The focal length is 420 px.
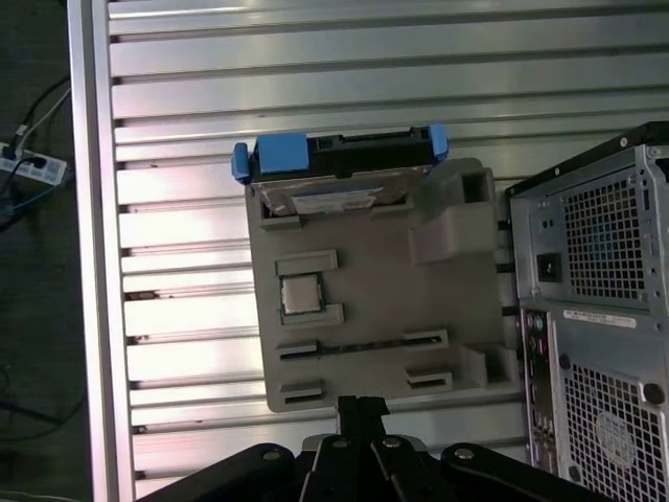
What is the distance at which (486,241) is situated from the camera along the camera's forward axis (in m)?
0.234

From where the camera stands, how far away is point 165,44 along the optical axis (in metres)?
0.381

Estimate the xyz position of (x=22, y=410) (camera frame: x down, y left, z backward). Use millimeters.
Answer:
(435, 881, -1161)

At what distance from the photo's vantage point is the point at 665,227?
21.0 centimetres

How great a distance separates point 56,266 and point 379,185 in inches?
48.43

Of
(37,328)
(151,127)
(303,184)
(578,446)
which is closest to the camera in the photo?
(303,184)

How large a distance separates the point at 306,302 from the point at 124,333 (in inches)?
6.70

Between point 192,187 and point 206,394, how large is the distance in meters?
0.187

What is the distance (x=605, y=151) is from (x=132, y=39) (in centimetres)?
40.2

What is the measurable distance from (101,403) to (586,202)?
0.428 meters

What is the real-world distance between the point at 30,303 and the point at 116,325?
1043mm

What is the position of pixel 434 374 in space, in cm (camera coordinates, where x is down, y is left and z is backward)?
(9.8, -8.5, -34.6)

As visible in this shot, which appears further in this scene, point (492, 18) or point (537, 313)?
point (492, 18)

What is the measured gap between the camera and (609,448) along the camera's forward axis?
0.262 metres

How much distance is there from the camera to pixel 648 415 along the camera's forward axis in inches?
8.91

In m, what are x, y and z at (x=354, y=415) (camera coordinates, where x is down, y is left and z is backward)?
(0.053, -0.007, -0.139)

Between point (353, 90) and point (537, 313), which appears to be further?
point (353, 90)

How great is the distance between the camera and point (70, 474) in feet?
3.821

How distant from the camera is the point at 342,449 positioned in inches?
4.23

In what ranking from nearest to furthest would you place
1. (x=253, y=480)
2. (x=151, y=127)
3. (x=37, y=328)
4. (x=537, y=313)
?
(x=253, y=480)
(x=537, y=313)
(x=151, y=127)
(x=37, y=328)

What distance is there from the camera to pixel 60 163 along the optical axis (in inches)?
46.14

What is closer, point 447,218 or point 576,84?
point 447,218

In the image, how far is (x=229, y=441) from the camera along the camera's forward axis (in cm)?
36.9
